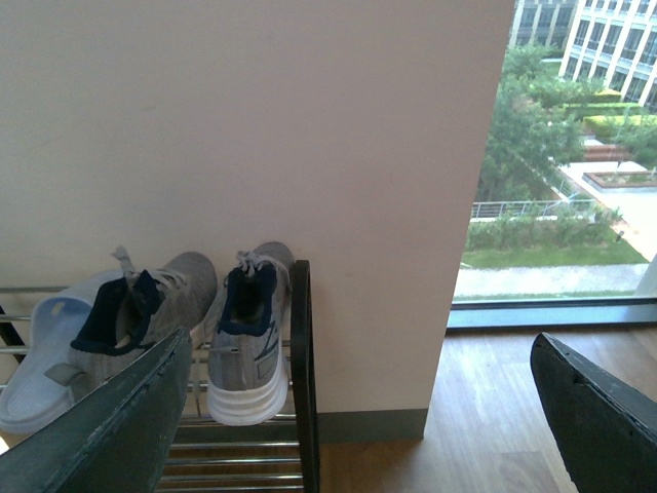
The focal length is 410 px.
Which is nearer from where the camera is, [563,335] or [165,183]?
[165,183]

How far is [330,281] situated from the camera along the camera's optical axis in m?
0.651

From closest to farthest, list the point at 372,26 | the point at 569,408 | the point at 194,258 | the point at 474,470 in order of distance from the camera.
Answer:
the point at 569,408
the point at 372,26
the point at 194,258
the point at 474,470

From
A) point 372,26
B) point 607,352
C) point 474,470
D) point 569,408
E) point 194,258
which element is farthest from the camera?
point 607,352

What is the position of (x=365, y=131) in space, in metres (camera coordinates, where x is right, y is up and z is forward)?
(0.048, 0.155, 0.531)

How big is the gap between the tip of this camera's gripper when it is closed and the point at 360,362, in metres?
0.684

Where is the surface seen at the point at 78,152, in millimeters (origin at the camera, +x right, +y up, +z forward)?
(-330, 131, 535)

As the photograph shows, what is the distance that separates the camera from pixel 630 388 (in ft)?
0.258

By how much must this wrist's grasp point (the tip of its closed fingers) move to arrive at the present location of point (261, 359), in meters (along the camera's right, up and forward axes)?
(-0.078, -0.089, 0.321)

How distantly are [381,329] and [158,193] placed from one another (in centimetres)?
41.9

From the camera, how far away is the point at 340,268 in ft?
2.099

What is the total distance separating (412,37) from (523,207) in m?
0.794

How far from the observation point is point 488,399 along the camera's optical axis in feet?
3.910

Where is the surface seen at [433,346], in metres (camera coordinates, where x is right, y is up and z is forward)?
(0.190, -0.172, 0.739)

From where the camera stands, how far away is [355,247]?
0.621 meters

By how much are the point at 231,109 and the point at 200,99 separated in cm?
3.9

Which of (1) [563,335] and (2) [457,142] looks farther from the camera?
(1) [563,335]

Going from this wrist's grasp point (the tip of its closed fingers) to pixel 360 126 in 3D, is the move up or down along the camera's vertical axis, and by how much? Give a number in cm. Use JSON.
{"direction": "up", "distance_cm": 18.3}

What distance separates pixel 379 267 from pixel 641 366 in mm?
1088

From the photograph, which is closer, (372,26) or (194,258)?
(372,26)

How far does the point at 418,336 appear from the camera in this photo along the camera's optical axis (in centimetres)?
72.6

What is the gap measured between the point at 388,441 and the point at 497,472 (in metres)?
0.267

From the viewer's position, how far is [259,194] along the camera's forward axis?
571 millimetres

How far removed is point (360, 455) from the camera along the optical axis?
1007mm

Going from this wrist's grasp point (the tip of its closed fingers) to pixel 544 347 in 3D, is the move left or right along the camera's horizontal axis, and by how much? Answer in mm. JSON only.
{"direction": "right", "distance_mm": 42}

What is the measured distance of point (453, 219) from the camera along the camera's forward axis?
60.0 centimetres

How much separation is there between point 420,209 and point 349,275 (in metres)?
0.152
